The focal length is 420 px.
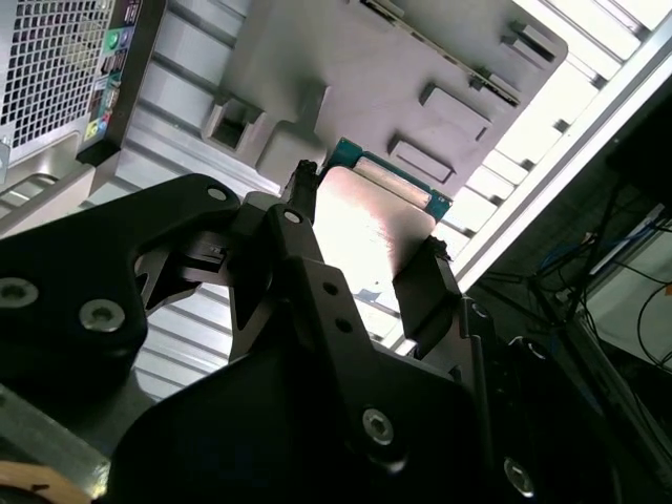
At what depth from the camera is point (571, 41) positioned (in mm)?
306

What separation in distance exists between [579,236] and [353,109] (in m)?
1.28

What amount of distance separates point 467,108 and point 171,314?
1.200 ft

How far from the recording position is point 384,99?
0.33 meters

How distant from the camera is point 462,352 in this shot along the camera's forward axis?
0.10 m

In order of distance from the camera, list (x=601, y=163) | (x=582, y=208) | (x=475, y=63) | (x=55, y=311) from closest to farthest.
(x=55, y=311)
(x=475, y=63)
(x=601, y=163)
(x=582, y=208)

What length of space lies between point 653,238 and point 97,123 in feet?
4.56

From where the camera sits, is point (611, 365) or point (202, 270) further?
point (611, 365)

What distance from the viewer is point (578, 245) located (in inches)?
48.63

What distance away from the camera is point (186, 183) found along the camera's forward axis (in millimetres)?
102

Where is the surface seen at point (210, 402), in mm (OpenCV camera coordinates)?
(-19, 23, 62)

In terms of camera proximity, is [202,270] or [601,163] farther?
[601,163]

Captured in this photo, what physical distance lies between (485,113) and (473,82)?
0.092ft

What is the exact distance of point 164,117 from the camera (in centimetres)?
34.6

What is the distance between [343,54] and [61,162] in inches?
8.52

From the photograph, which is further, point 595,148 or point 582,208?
point 582,208

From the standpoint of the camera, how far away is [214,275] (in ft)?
0.35

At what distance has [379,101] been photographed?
12.91 inches

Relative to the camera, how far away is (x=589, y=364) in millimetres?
1026

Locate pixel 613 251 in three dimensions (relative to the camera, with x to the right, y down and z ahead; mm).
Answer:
(735, 4, 1085)

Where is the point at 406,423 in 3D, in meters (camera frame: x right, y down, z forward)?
(0.012, 0.028, 0.066)

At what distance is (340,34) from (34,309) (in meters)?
0.30

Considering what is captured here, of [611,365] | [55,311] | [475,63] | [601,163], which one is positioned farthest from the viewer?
[601,163]
